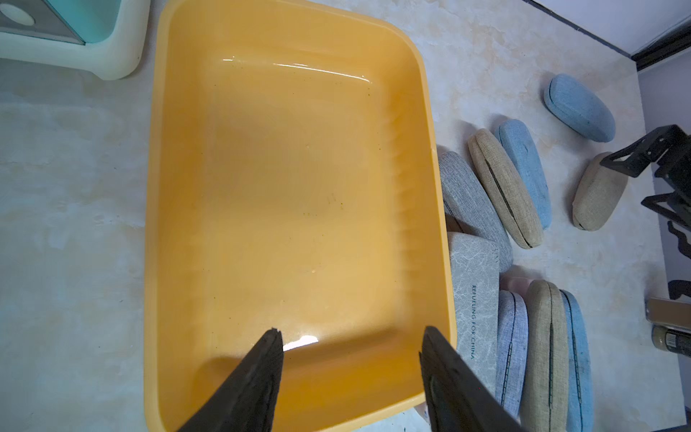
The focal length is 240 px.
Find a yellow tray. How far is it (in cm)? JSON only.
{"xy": [296, 230], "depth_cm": 25.9}
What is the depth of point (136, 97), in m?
0.233
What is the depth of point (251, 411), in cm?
7.2
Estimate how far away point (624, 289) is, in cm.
43.1
